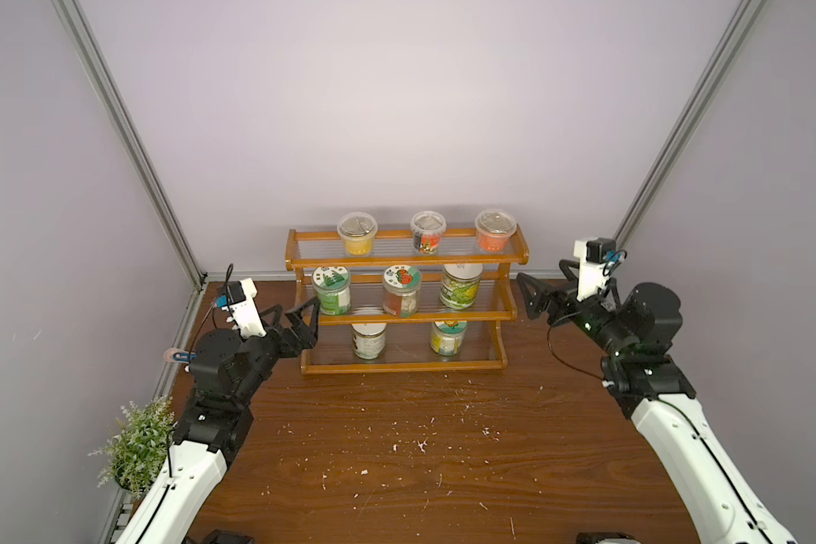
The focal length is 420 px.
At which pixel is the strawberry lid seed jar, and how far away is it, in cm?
(402, 282), 88.7 cm
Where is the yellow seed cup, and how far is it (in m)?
(357, 229), 0.837 m
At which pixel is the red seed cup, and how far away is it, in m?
(427, 226), 0.841 m
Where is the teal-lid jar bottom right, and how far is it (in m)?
(447, 338), 1.000 m
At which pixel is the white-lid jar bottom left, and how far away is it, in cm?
(368, 338), 97.7 cm
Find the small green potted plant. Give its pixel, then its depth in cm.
(141, 426), 75.7 cm
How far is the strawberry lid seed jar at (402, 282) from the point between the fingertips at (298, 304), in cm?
25.0
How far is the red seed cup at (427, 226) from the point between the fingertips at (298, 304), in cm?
30.5
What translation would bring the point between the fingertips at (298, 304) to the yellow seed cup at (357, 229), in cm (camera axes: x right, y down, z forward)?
9.8, -15.0, 10.5
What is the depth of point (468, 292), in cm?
91.3
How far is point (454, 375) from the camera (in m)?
1.027
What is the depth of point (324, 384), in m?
1.016
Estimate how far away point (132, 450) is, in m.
0.744
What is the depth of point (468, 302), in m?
0.943
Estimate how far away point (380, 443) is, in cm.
91.7
